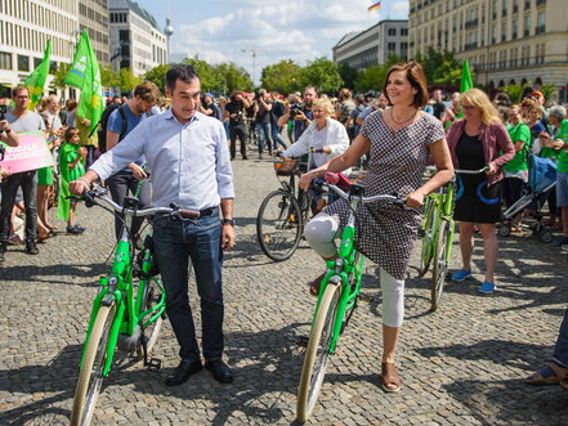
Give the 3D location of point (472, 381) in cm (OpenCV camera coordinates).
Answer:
(127, 114, 470)

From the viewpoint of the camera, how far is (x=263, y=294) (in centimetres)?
683

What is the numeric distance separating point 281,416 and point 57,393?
4.82 ft

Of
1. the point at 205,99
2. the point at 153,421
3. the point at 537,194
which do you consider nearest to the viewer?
the point at 153,421

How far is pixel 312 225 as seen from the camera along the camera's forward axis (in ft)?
14.2

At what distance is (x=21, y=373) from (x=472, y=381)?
309 cm

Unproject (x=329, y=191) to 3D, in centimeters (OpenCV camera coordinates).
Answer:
(29, -14, 443)

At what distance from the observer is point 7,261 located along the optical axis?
319 inches

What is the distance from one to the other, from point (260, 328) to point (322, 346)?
5.54ft

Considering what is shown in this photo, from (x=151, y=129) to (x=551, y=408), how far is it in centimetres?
308

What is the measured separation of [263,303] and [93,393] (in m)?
2.89

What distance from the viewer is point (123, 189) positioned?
24.7 feet

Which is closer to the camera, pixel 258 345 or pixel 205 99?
pixel 258 345

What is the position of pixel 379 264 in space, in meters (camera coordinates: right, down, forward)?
(0.61, 0.33, 4.44)

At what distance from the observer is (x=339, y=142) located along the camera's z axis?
27.3ft

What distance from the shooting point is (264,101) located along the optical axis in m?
21.0

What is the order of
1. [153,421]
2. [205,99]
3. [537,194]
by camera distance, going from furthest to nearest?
[205,99], [537,194], [153,421]

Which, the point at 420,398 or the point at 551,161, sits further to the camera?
the point at 551,161

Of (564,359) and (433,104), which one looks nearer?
(564,359)

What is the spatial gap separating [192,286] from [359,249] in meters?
2.97

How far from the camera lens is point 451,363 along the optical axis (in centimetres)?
502

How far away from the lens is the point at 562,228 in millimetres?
10581

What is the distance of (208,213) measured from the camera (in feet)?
14.8
